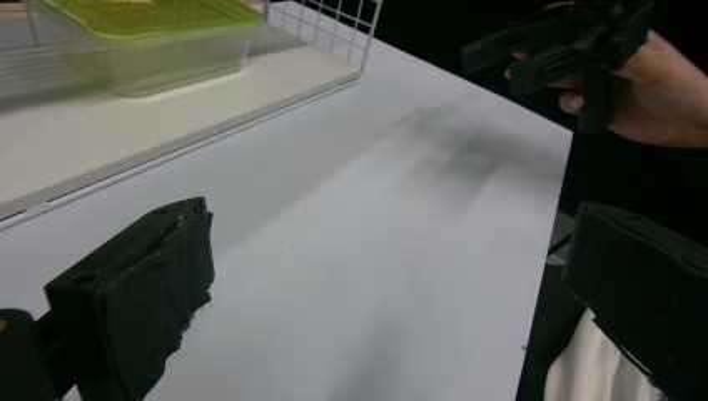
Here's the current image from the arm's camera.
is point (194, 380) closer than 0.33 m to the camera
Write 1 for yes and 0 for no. 1
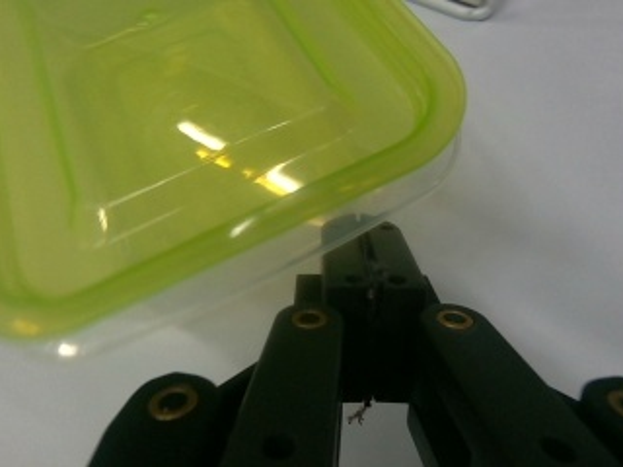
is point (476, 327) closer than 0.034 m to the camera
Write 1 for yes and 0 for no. 0
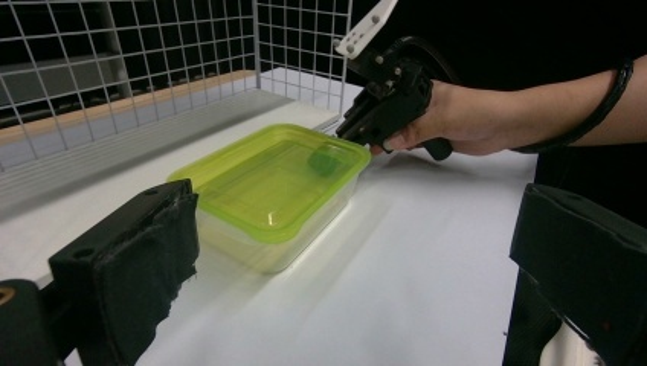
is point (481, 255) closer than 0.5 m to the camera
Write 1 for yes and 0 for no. 1
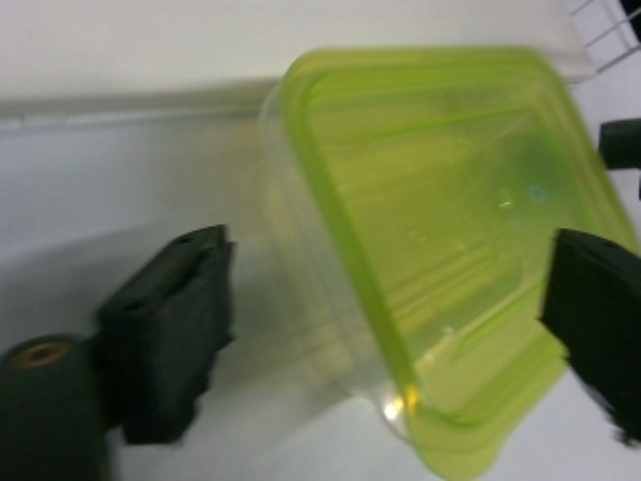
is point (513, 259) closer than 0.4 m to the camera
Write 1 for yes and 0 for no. 1
